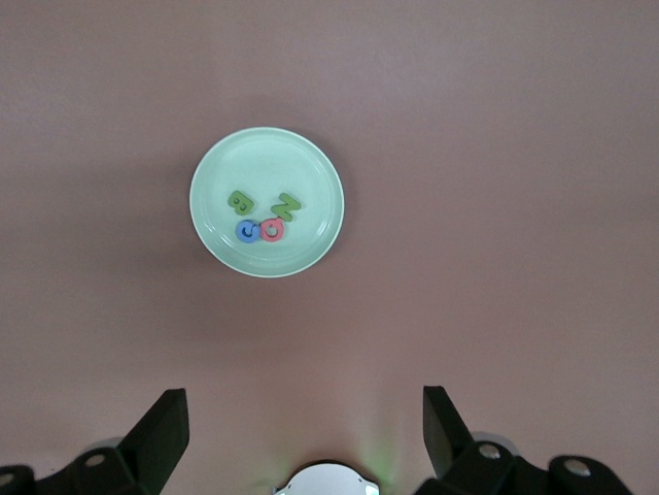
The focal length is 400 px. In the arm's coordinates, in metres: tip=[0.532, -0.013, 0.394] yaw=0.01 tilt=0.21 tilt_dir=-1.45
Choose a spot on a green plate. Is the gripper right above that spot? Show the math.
Green plate: pixel (259, 164)
Spot straight below the gripper: (313, 200)
Gap right in the image ≈ -0.068 m
Gap up in the image ≈ 0.049 m
Image right, in the arm's axes = (cos(yaw), sin(yaw)) = (cos(0.01), sin(0.01)) = (1.000, 0.010)
Image up, in the arm's axes = (-sin(yaw), cos(yaw)) = (-0.010, 1.000)
Move = gap right × image right + gap up × image up = -0.068 × (1.000, 0.010) + 0.049 × (-0.010, 1.000) = (-0.068, 0.048) m
Goal = tip + move = (0.532, -0.013) + (-0.068, 0.048) = (0.464, 0.035) m
Distance to move = √((-0.068)² + 0.048²) = 0.083 m
Lined up (within 0.02 m)? 0.083 ≥ 0.02, so no
